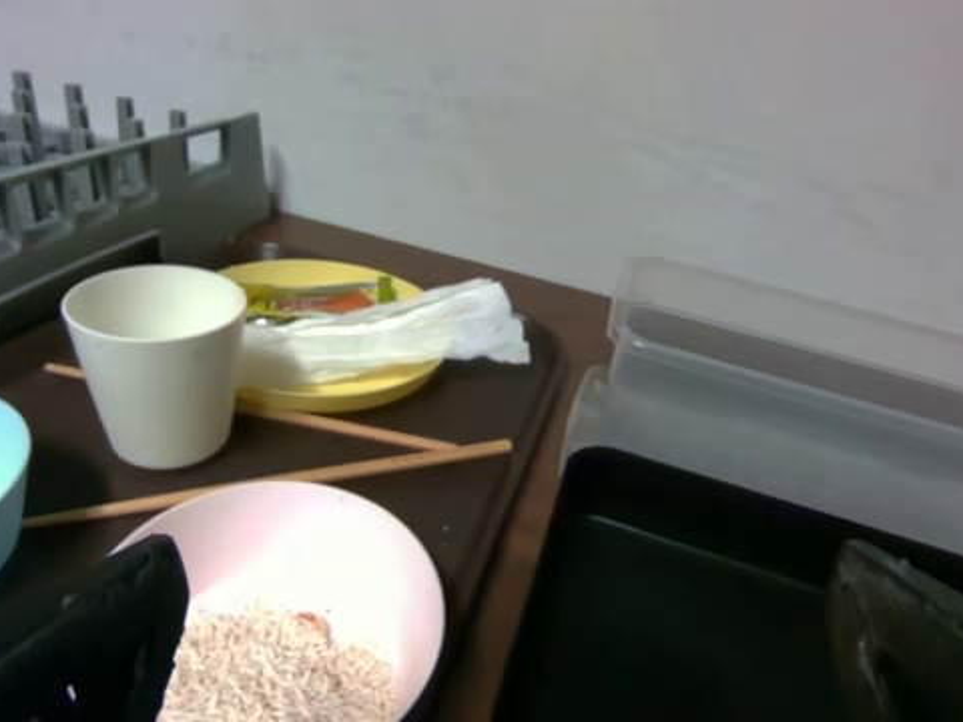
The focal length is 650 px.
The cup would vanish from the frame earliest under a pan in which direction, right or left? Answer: Right
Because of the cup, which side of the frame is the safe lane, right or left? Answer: Right
